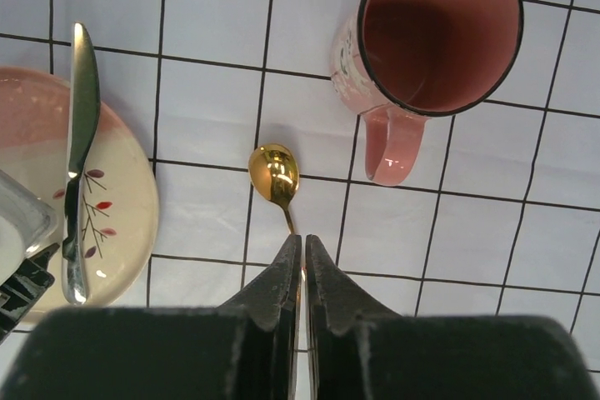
> How far off are the gripper fingertips from the utensil handle at <74, 282>? (in meters)
0.255 m
> How far to the left or right of where the gripper is pointing is the overhanging silver metal knife? (in meters)
Left 0.168 m
> Which way must you shift to be aligned with the plate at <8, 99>: left or right?
Left
> fingertips to the plate, forward component along the approach axis only? (in meters)
0.151 m
